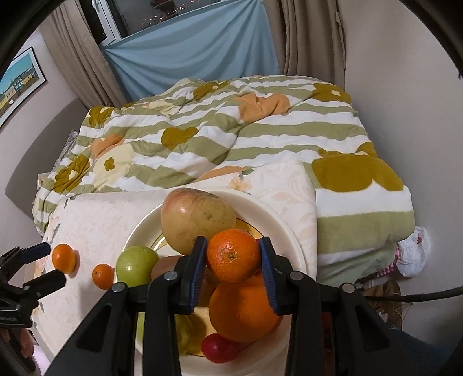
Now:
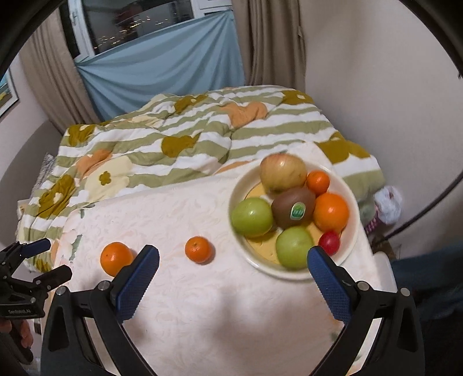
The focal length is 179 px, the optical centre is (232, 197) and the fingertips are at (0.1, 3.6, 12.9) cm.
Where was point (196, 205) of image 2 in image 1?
[124, 226]
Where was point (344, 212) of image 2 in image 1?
[260, 321]
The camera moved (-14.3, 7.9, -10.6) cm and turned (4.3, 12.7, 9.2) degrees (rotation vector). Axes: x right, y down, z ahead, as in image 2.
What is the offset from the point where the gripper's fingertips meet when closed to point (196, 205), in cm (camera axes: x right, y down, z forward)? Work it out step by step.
In image 1: (124, 226)
Lens distortion: too large to triangulate
Depth ~ 30.0 cm
Right of the camera = (x - centre x) * depth / focal length = (196 - 232) * 30.0 / 179 = -6.0 cm
Down from the camera = (y - centre y) * depth / focal length = (205 - 197) * 30.0 / 179 = 1.3 cm
Offset = (right, down, depth) - fingertips = (-6.0, 1.3, 30.0) - (0.1, 3.6, 12.9) = (-6.1, -2.3, 17.1) cm
If I closed now, would that point be between the fingertips? no
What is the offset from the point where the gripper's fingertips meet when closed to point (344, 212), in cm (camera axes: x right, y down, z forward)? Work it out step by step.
In image 1: (260, 321)
Lens distortion: too large to triangulate
Depth ~ 20.6 cm
Right of the camera ~ 15.1 cm
Down from the camera ~ 1.9 cm
Offset = (right, down, depth) - fingertips = (15.1, 1.9, 20.6) - (0.1, 3.6, 12.9) = (15.0, -1.7, 7.7) cm
If I closed now, would that point be between the fingertips? no
